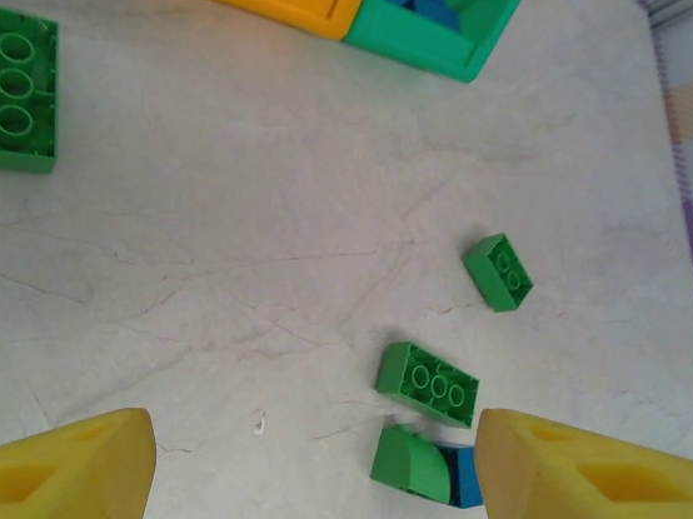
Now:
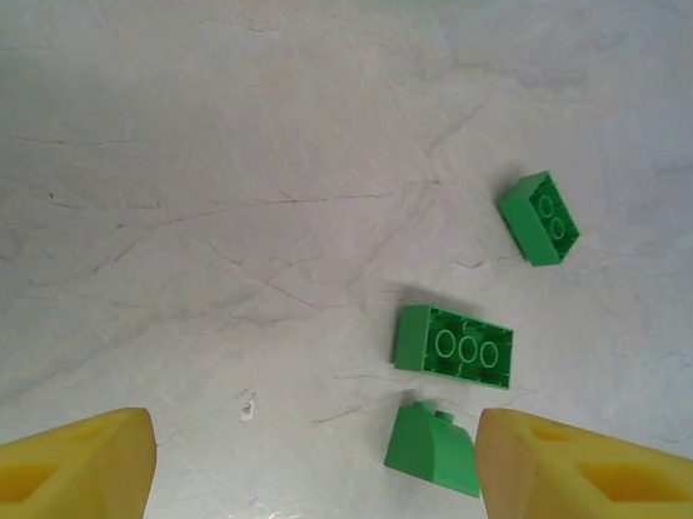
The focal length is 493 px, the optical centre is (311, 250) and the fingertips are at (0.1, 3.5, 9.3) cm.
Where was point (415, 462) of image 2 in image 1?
[395, 475]
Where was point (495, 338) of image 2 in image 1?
[463, 383]
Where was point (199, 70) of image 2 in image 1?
[224, 157]
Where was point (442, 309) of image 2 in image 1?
[419, 347]
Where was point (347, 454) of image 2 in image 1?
[339, 467]
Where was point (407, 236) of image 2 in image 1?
[387, 287]
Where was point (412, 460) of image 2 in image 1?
[393, 474]
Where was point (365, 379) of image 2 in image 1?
[354, 404]
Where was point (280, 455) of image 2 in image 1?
[285, 465]
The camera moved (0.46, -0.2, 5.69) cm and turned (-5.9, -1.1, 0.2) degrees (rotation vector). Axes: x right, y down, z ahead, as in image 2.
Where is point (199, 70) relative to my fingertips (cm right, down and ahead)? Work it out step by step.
Match in image 1: (224, 157)
Lens distortion: small
Without the rotation = (224, 157) rotated by (5.9, 1.1, -0.2) degrees = (231, 104)
Parallax in y = 104 − 70 = 34 px
Pixels from centre = 104 − 250 = -146 px
Depth = (focal length × move down − pixels from centre × move ahead) ÷ parallax = (493 × (-0.2) − (-146) × 5.69) ÷ 34 = (-98.6 − (-830.74)) ÷ 34 = 732.14 ÷ 34 = 21.5 cm
Right of the camera = (x − centre x) × depth ÷ focal length = (199 − 311) × 21.5 ÷ 493 = -4.9 cm
Down from the camera = (y − centre y) × depth ÷ focal length = (70 − 250) × 21.5 ÷ 493 = -7.8 cm
From the fingertips = (right, down, depth) − fingertips = (-4.9, -7.8, 21.5) − (0.1, 3.5, 9.3) = (-5.0, -11.3, 12.2) cm
If I closed now, would that point be between the fingertips? no
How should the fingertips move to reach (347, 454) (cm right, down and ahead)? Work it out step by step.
Match in image 1: (339, 467)
Lens distortion: small
Without the rotation = (339, 467) rotated by (5.9, 1.1, -0.2) degrees = (348, 409)
Parallax in y = 409 − 454 = -45 px
Pixels from centre = 409 − 250 = 159 px
Depth = (focal length × move down − pixels from centre × move ahead) ÷ parallax = (493 × (-0.2) − 159 × 5.69) ÷ (-45) = (-98.6 − 904.71) ÷ (-45) = -1003.31 ÷ (-45) = 22.3 cm
Right of the camera = (x − centre x) × depth ÷ focal length = (347 − 311) × 22.3 ÷ 493 = 1.6 cm
Down from the camera = (y − centre y) × depth ÷ focal length = (454 − 250) × 22.3 ÷ 493 = 9.2 cm
From the fingertips = (right, down, depth) − fingertips = (1.6, 9.2, 22.3) − (0.1, 3.5, 9.3) = (1.5, 5.7, 13.0) cm
If I closed now, would that point be between the fingertips? no
